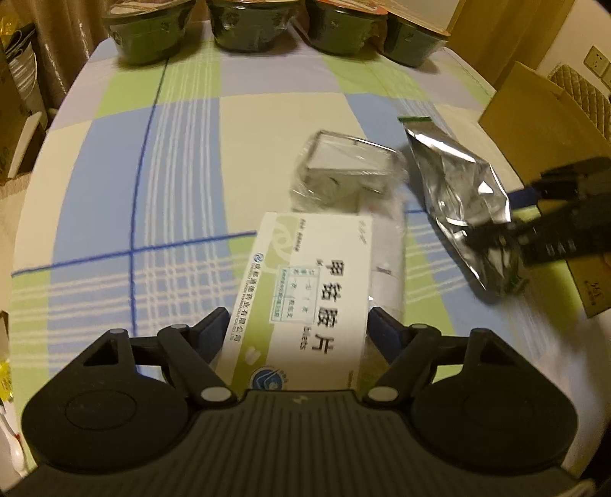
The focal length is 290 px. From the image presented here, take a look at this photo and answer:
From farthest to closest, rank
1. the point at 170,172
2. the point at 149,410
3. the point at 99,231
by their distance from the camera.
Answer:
the point at 170,172 > the point at 99,231 > the point at 149,410

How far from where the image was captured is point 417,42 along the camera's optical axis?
0.338 m

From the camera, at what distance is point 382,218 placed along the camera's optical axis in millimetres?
213

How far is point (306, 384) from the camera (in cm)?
11.8

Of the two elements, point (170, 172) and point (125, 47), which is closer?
point (170, 172)

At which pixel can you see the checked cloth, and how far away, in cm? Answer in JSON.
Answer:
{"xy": [183, 161], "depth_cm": 22.0}

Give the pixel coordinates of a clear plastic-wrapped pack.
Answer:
[347, 172]

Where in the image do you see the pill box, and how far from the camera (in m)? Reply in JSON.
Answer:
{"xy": [305, 301], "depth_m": 0.139}

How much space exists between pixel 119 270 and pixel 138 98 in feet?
0.682

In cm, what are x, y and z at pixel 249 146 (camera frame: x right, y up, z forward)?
(-4.4, 8.7, 23.9)

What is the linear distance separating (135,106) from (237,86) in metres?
0.117

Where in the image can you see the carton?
[550,126]

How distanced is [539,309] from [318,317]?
249 millimetres

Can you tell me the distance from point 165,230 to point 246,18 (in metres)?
0.275

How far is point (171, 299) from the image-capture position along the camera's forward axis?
0.168 m

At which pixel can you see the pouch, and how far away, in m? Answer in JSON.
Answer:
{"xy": [462, 195], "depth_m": 0.199}

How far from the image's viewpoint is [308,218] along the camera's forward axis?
165 mm

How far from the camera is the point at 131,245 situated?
17.8 cm

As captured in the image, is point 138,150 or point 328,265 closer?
point 328,265

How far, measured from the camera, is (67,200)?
0.182 metres

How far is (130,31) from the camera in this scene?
220 millimetres

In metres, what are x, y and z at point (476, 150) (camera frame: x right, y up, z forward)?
(0.233, 0.125, 0.310)
